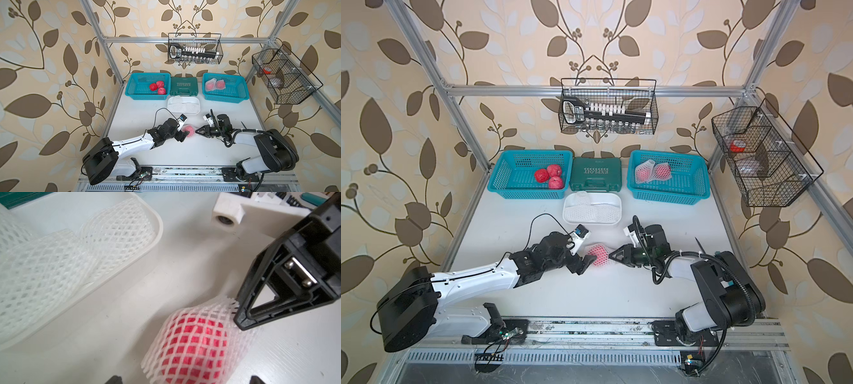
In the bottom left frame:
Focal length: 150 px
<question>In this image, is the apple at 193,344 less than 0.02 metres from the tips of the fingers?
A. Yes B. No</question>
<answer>B</answer>
